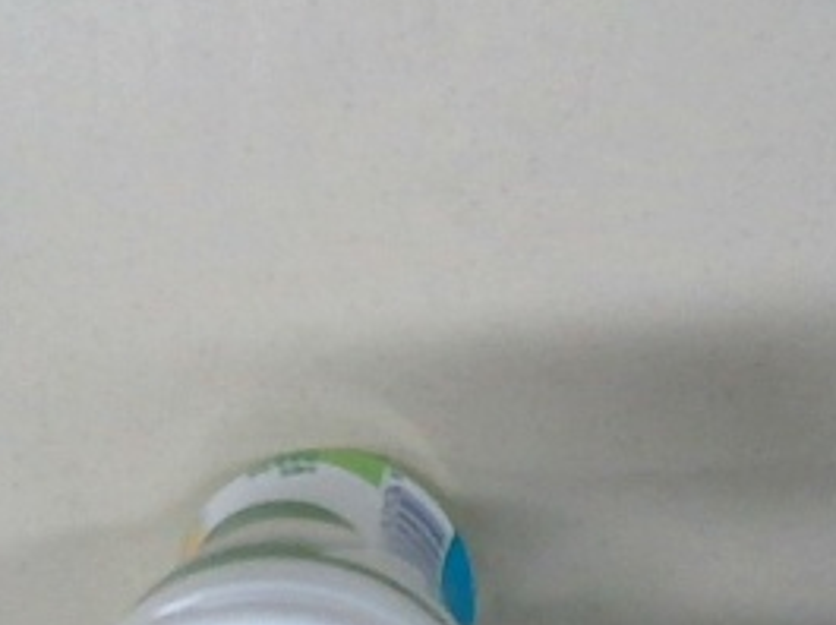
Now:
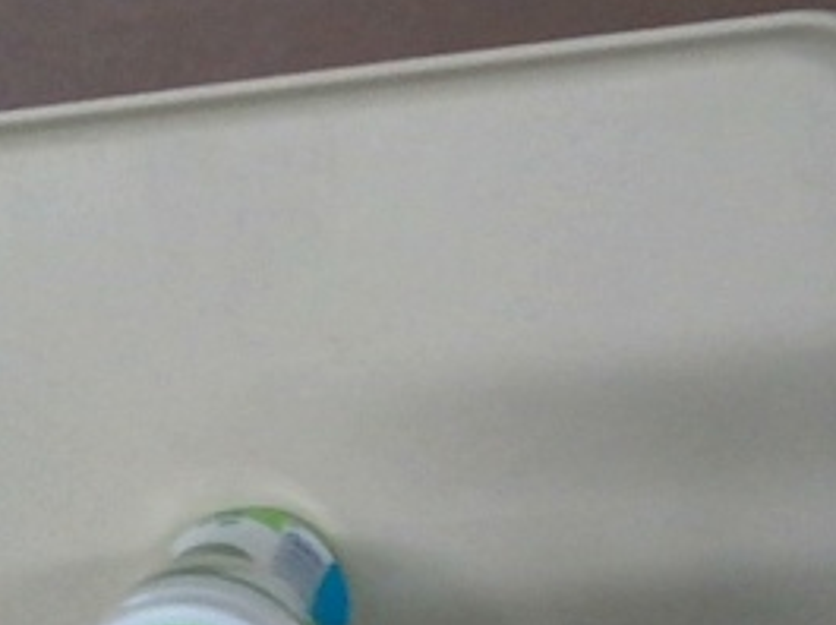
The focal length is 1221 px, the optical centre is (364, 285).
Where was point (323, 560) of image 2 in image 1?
[441, 528]
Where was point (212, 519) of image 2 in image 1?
[269, 465]
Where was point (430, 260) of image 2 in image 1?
[613, 64]
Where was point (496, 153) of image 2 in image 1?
out of view
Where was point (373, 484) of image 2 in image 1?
[516, 412]
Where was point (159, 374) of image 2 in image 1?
[186, 242]
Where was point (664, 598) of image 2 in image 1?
out of view
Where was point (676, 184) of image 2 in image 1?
out of view
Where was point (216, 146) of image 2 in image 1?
out of view
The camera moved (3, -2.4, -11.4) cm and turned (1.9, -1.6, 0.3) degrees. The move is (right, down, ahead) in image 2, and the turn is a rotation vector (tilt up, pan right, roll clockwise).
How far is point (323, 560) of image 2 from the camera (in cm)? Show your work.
Match in image 1: (441, 528)
Lens distortion: small
Without the rotation = (441, 528) rotated by (-1.9, 1.6, -0.3) degrees = (477, 570)
Parallax in x = 477 - 323 = 154 px
Pixels from centre = 477 - 364 = 113 px
Depth = (focal length * move right - pixels from centre * move ahead) / parallax = (1221 * 3 - 113 * (-11.4)) / 154 = (3663 - (-1288.2)) / 154 = 4951.2 / 154 = 32.2 cm
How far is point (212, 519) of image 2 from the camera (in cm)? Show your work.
Match in image 1: (269, 465)
Lens distortion: small
Without the rotation = (269, 465) rotated by (-1.9, 1.6, -0.3) degrees = (304, 507)
Parallax in x = 304 - 212 = 92 px
Pixels from centre = 304 - 364 = -60 px
Depth = (focal length * move right - pixels from centre * move ahead) / parallax = (1221 * 3 - (-60) * (-11.4)) / 92 = (3663 - 684) / 92 = 2979 / 92 = 32.4 cm
